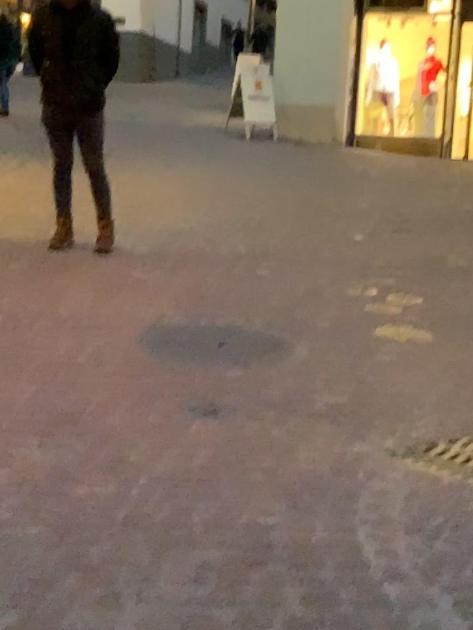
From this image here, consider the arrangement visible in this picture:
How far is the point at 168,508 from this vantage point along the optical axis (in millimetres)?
2841

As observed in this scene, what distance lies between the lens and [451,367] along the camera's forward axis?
4.42 meters

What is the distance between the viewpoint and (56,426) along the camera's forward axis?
136 inches

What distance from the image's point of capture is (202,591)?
240cm

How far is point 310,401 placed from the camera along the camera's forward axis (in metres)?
3.91

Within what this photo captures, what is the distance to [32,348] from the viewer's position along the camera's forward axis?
4285 mm

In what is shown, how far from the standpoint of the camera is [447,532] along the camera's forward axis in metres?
2.79
